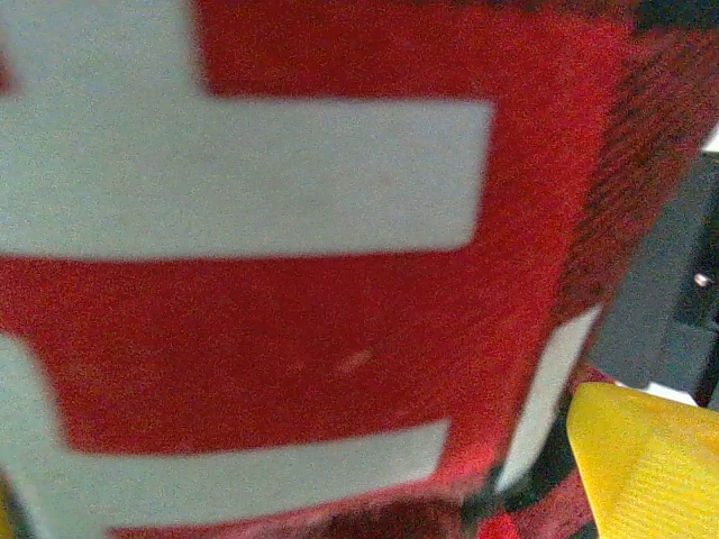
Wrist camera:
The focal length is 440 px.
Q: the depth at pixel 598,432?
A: ~84mm
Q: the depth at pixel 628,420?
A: ~75mm
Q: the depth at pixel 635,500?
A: ~73mm
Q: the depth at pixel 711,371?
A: ~117mm
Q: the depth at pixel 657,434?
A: ~69mm
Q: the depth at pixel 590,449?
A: ~86mm
